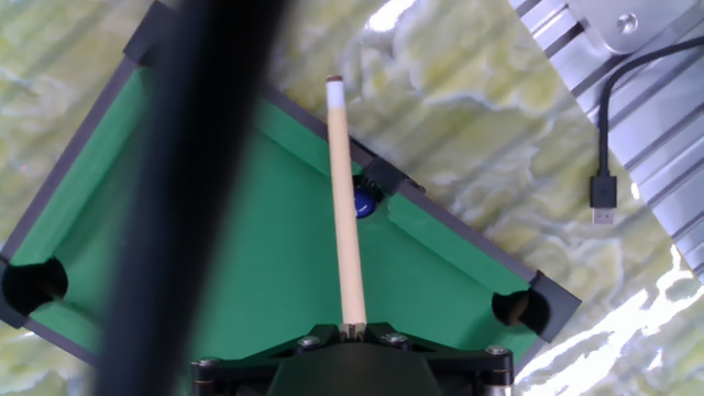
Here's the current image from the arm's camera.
Along the viewing direction, how far away is the pool ball seen at x=366, y=202 (cm)? Number only.
Answer: 35.9
What's the front-to-back distance from the blurred dark bar seen at x=187, y=198 to the plug seen at x=603, y=193, relative to the camera (cm)? Number only.
Answer: 7.1
Which has the lower depth value, the spot at x=461, y=19 or the cue stick seen at x=344, y=198?
Answer: cue stick seen at x=344, y=198
distance from camera to the spot at x=387, y=57 (cm)? Number only.
Answer: 39.2
Identify the one closer to the camera: the spot at x=573, y=371 or the spot at x=370, y=88.
Answer: spot at x=370, y=88
